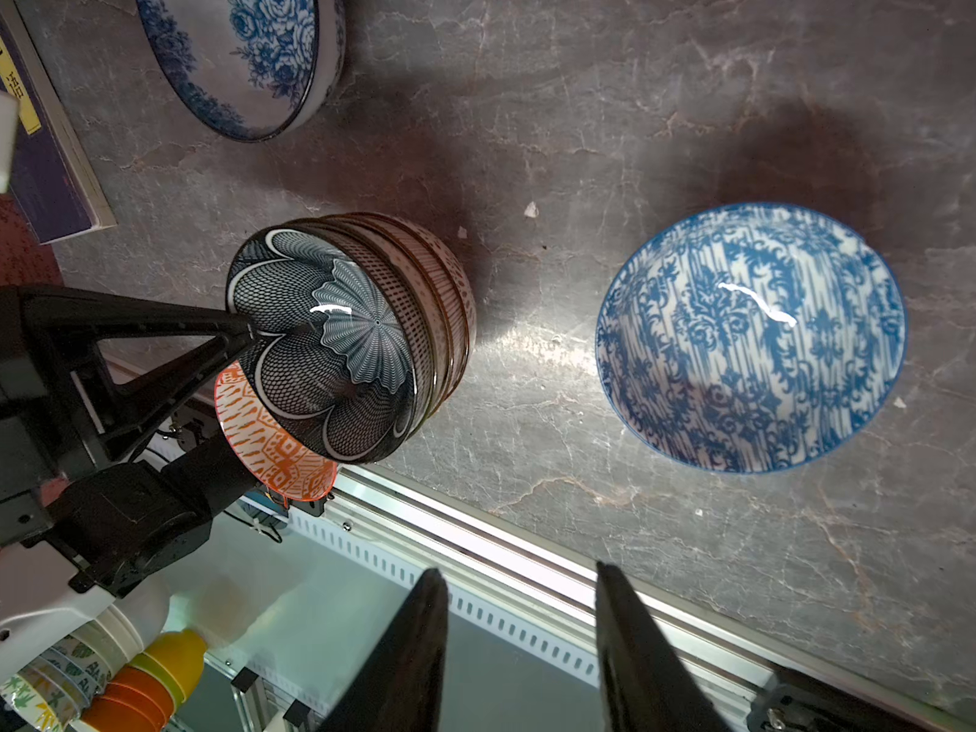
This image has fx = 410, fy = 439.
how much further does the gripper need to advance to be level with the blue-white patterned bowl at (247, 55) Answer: 23.5 cm or so.
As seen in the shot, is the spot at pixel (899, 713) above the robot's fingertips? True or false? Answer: False.
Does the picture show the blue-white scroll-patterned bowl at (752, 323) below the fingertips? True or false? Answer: False.
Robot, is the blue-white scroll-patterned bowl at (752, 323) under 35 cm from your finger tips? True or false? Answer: true
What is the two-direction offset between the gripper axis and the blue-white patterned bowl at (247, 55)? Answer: 16.5 cm to the left and 12.9 cm up should do it.
